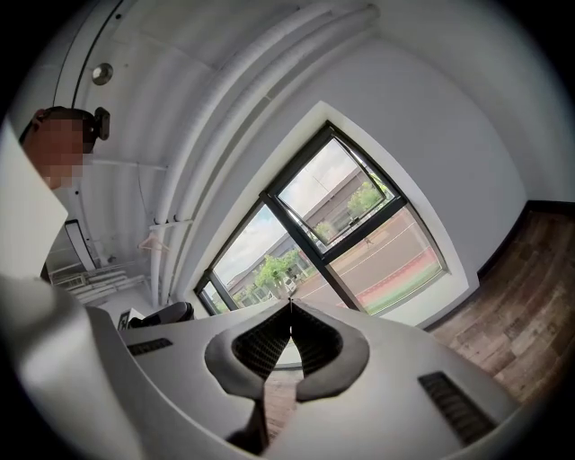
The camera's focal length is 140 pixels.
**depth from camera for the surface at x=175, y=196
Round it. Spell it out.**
eighty-nine centimetres

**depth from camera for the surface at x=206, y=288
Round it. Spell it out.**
two hundred twelve centimetres

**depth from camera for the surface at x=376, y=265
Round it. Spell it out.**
one hundred eight centimetres

